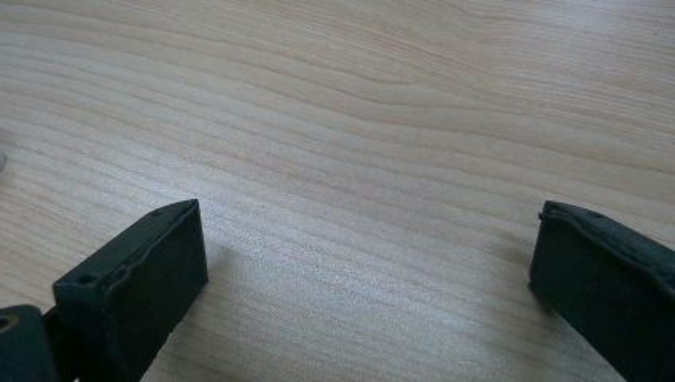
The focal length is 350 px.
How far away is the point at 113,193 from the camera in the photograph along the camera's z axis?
4.28 inches

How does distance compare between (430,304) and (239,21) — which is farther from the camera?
(239,21)

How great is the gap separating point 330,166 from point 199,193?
0.138ft

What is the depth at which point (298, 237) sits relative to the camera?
3.99 inches

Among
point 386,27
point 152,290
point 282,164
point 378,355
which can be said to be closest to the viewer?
point 152,290

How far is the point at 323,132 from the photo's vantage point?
11.8 centimetres

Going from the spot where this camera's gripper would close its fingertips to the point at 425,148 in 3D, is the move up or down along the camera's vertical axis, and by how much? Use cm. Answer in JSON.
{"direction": "up", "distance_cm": 2.0}

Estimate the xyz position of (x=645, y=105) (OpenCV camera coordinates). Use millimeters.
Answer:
(110, -30, 122)

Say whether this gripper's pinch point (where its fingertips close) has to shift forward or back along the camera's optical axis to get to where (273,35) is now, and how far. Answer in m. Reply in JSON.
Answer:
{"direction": "forward", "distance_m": 0.028}

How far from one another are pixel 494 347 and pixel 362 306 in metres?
0.035

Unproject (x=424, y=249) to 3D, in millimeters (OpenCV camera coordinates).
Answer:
(25, 17, 100)

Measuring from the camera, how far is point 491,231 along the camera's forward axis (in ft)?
0.334

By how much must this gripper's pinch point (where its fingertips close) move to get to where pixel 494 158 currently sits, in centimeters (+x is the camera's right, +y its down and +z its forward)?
(4.3, -1.7, 0.1)

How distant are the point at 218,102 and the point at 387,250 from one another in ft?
0.261

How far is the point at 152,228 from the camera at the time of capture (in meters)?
0.069

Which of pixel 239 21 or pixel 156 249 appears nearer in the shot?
pixel 156 249

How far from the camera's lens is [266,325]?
0.298 feet

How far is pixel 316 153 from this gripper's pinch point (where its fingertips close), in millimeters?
25

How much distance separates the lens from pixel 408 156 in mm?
113

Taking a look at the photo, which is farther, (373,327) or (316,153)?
(316,153)

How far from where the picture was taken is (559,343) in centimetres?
8.8

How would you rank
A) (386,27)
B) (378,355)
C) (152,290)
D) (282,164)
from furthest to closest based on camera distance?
(386,27) → (282,164) → (378,355) → (152,290)

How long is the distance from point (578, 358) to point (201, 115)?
134 mm

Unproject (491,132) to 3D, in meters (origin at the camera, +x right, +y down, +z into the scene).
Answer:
(0.052, -0.020, 0.117)

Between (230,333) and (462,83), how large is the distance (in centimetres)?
11.3

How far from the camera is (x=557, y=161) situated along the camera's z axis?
0.112 meters
